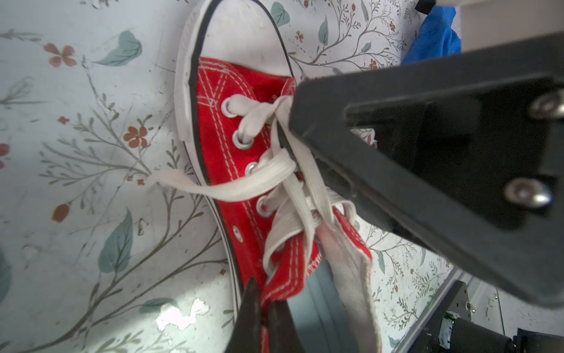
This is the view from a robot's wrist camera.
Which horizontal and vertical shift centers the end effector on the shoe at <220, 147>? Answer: left: 2.4 cm, up: 5.6 cm
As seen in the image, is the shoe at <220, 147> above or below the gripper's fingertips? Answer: above
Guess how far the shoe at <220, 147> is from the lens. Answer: 9.6 cm
